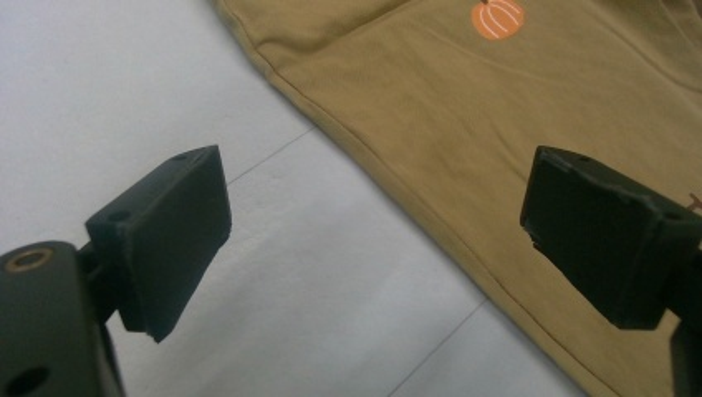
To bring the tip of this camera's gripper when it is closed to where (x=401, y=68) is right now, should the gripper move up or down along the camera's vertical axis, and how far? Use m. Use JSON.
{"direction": "up", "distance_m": 0.054}

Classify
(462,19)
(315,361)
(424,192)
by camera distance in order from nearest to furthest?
(315,361) → (424,192) → (462,19)

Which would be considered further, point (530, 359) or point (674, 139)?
point (674, 139)

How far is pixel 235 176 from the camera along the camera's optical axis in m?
0.140

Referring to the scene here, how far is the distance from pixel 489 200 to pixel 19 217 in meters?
0.176

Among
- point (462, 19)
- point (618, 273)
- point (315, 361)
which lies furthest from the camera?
point (462, 19)

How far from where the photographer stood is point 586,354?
4.82 inches

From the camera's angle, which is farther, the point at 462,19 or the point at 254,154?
the point at 462,19

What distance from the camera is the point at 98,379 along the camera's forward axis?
0.139ft

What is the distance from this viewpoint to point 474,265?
5.20 inches

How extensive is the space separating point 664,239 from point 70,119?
0.631 ft

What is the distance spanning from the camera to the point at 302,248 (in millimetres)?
131

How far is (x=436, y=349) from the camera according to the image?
121 mm

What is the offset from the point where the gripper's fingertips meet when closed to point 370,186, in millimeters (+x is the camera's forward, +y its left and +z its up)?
(34, -3, 0)

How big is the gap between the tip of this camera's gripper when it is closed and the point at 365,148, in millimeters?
42

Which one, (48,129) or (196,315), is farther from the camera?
(48,129)

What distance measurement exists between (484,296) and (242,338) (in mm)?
85

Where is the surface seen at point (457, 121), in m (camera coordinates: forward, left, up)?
(0.154, -0.046, 0.033)

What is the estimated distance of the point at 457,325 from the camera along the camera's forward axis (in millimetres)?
124

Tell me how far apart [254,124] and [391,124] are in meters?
0.057

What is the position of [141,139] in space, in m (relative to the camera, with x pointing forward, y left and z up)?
(0.143, 0.084, 0.024)

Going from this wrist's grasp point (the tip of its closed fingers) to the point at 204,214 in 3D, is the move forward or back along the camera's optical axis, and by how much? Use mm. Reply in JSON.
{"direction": "back", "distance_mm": 22}

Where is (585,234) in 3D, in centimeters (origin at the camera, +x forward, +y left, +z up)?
(7.6, -5.0, -0.8)

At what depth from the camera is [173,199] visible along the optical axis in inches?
2.87

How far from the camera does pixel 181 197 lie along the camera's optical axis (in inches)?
2.98

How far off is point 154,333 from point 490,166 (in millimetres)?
129

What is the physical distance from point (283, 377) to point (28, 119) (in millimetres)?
143
